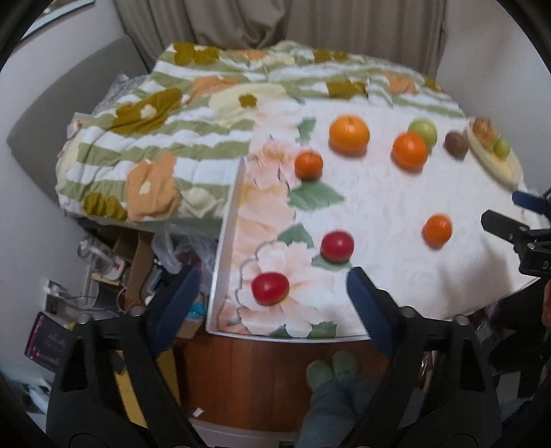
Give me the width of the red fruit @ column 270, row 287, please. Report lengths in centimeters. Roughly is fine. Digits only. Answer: 4
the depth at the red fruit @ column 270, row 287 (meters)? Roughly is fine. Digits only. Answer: 0.18
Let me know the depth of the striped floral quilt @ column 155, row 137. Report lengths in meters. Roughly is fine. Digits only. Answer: 0.64
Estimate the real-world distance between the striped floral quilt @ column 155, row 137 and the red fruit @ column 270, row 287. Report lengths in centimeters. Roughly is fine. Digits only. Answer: 71
